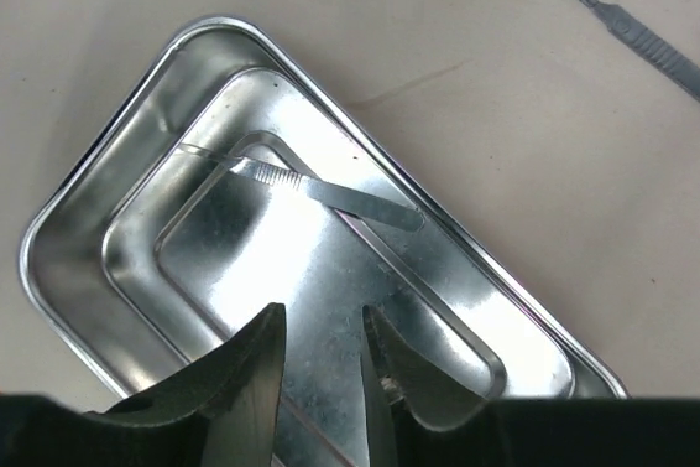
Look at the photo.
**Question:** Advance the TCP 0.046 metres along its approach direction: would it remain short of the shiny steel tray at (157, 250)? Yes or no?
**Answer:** yes

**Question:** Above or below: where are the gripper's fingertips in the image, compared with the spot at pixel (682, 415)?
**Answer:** above

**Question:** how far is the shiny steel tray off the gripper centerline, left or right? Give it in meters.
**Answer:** left 0.09

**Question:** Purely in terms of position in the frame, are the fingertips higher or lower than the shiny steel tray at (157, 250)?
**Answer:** lower

